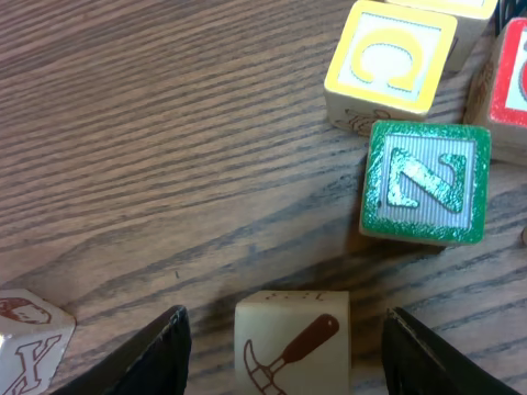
Q: is the green-topped block at [425, 190] thinner than 7 centimeters across
Yes or no?
A: yes
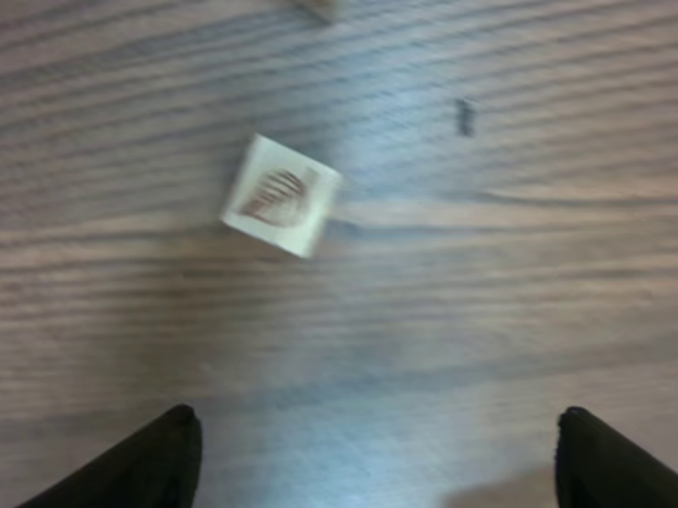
Q: is the white-faced block at [287, 185] thinner than 7.1 centimeters across
Yes or no?
A: yes
